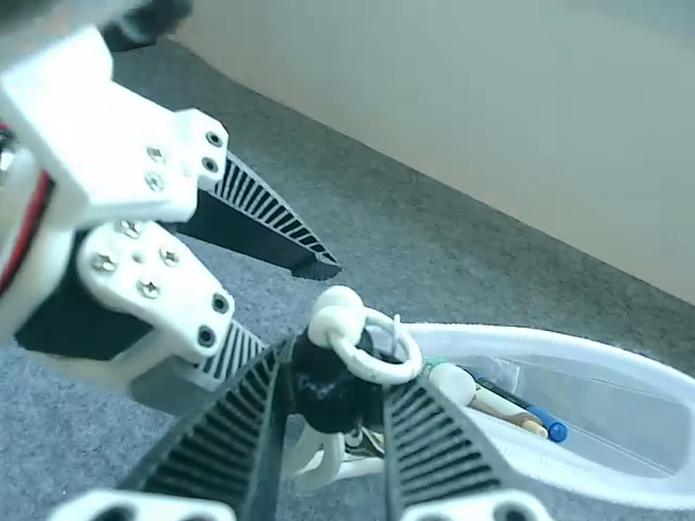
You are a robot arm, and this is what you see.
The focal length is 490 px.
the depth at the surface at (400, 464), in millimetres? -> Around 89 millimetres.
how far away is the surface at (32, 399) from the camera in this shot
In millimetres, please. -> Close to 282 millimetres.
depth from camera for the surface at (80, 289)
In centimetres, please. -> Around 11.2 centimetres.
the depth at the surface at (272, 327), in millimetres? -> I'd estimate 357 millimetres.
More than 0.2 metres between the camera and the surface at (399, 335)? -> no
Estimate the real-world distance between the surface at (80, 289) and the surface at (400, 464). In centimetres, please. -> I'd say 8.0 centimetres.
